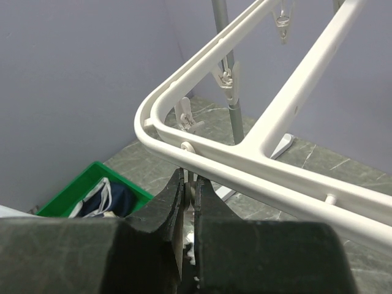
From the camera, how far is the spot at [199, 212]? approximately 8.4 centimeters
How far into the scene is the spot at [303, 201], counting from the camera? approximately 10.0 centimeters
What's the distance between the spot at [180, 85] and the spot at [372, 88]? approximately 47.7 centimeters
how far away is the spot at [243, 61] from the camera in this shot approximately 70.3 centimeters
